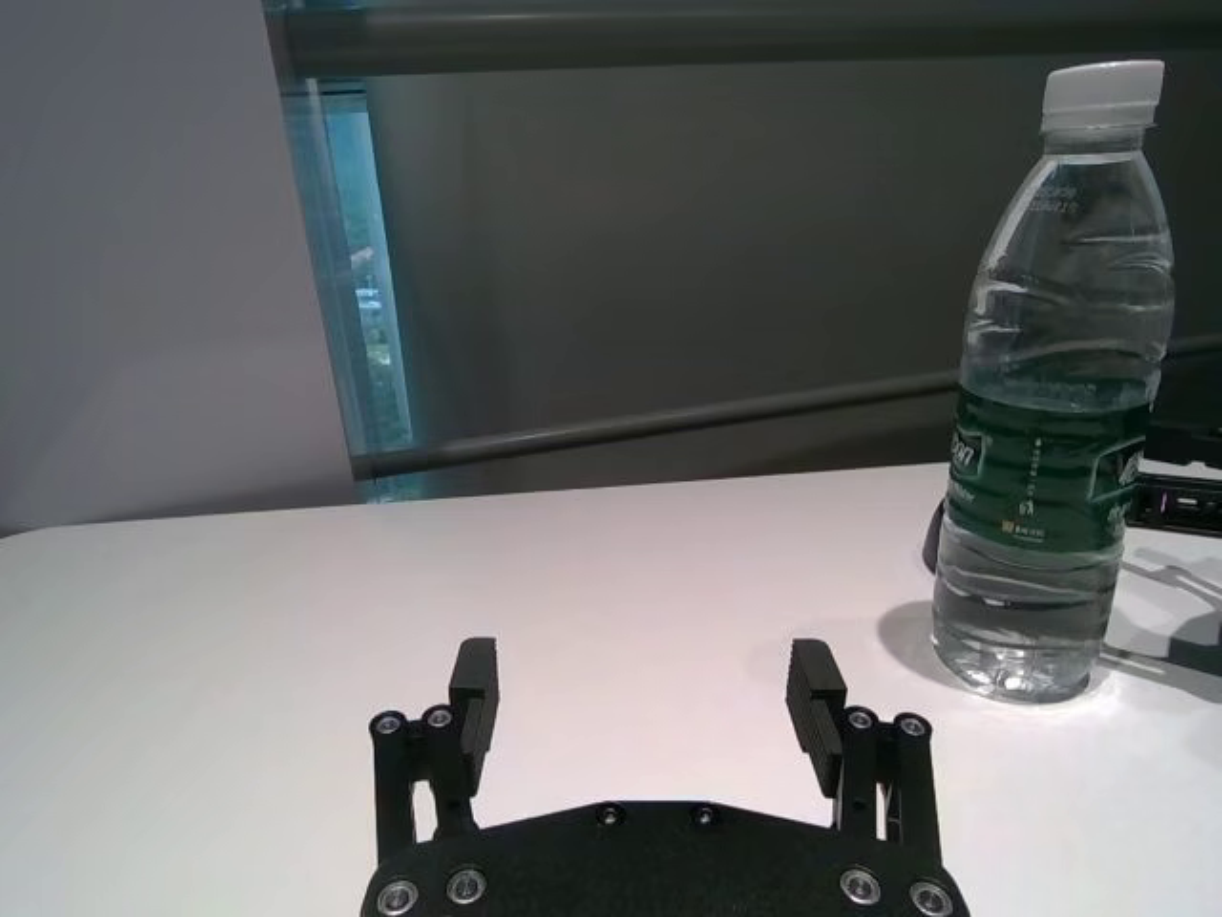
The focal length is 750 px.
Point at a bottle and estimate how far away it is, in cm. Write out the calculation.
Location: (1066, 329)
Endpoints: (998, 696), (1117, 61)
Span in the image = √((1117 − 998)² + (696 − 61)²) = 646 px
True span ≈ 21.9 cm
Depth = focal length × true span ÷ span in the image = 750 × 21.9 ÷ 646 = 25.4 cm
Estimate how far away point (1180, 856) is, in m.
0.226
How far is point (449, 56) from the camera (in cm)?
56.8
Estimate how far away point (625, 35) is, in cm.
59.6
